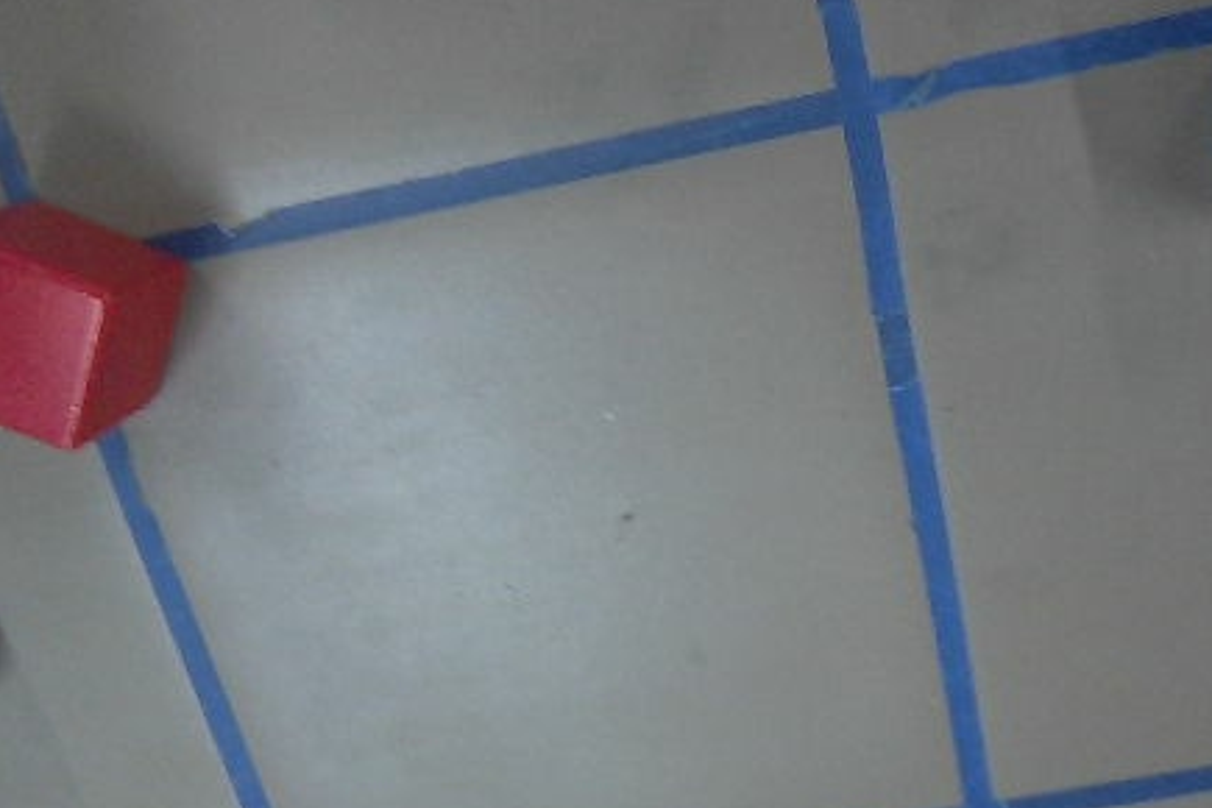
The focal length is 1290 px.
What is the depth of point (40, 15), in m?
0.363
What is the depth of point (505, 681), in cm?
43.0
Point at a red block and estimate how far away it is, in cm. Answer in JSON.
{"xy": [43, 330], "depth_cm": 34.3}
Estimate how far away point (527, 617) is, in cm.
42.2
